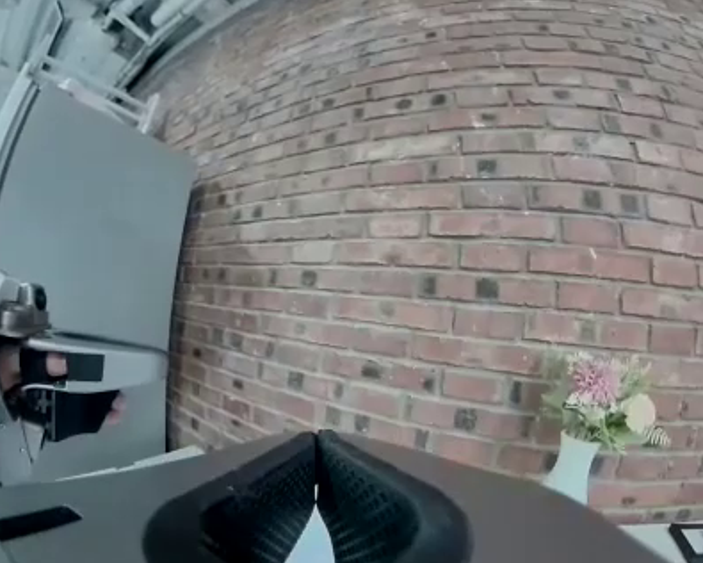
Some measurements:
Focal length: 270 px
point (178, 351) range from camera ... 77.4 centimetres
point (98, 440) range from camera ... 46.5 centimetres
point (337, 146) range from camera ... 63.9 centimetres
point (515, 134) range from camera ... 48.8 centimetres
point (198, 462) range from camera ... 6.3 centimetres
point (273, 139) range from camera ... 72.8 centimetres
